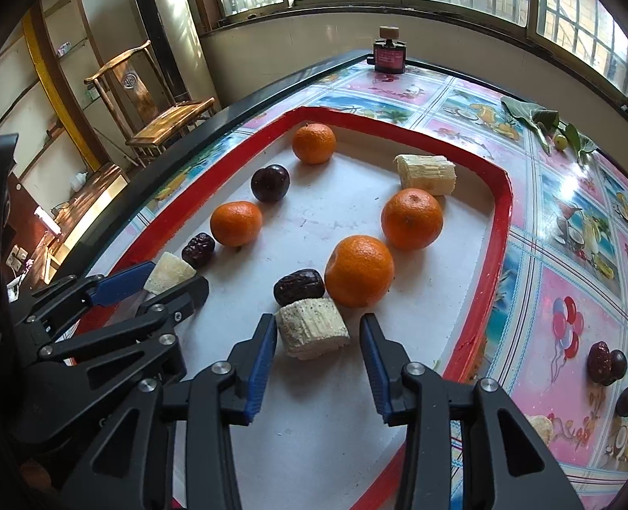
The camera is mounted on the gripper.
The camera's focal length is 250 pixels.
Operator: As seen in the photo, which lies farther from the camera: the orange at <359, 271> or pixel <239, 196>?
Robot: pixel <239, 196>
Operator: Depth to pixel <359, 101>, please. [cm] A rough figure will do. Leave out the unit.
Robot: 28
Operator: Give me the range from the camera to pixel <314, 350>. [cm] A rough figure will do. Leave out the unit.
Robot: 11
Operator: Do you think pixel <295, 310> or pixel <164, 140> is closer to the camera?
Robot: pixel <295, 310>
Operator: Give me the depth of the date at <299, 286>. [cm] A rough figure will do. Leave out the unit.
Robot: 13
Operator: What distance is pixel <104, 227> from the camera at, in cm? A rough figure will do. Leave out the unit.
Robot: 21
